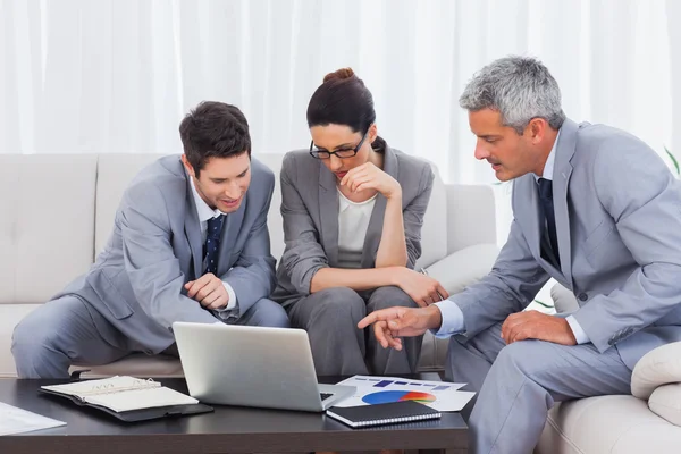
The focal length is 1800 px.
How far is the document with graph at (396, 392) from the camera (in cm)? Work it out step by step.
Edges: (336, 385), (470, 391)
Actual span ≈ 25.0 cm
Apparent span = √((470 − 336)² + (391 − 385)²) = 134 px
Depth = focal length × actual span / apparent span = 1800 × 25.0 / 134 = 335.8 cm
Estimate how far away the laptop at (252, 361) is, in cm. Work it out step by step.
Edges: (183, 375), (356, 387)
Actual span ≈ 31.4 cm
Apparent span = √((356 − 183)² + (387 − 375)²) = 173 px
Depth = focal length × actual span / apparent span = 1800 × 31.4 / 173 = 326.7 cm
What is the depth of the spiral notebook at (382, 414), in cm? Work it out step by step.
Edges: (333, 418), (437, 410)
Actual span ≈ 18.4 cm
Apparent span = √((437 − 333)² + (418 − 410)²) = 104 px
Depth = focal length × actual span / apparent span = 1800 × 18.4 / 104 = 318.5 cm
